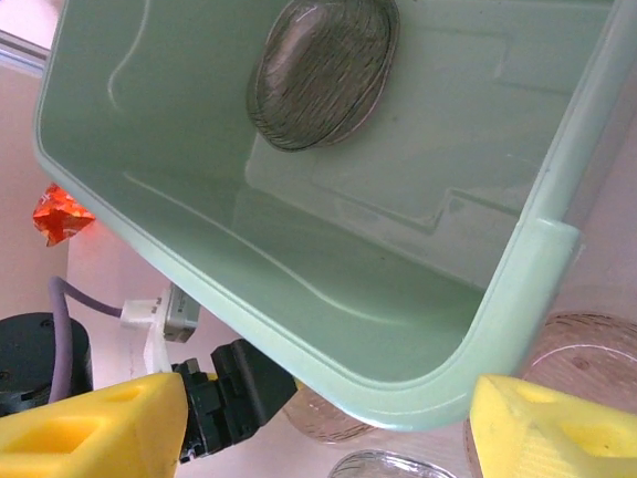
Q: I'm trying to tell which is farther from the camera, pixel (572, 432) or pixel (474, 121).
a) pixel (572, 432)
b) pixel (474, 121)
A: b
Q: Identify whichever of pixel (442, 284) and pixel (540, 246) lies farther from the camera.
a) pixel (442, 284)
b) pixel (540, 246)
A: a
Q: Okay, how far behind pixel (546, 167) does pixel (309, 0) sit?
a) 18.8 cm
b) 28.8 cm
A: b
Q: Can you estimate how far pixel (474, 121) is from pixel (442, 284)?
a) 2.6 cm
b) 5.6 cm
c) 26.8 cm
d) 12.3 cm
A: d
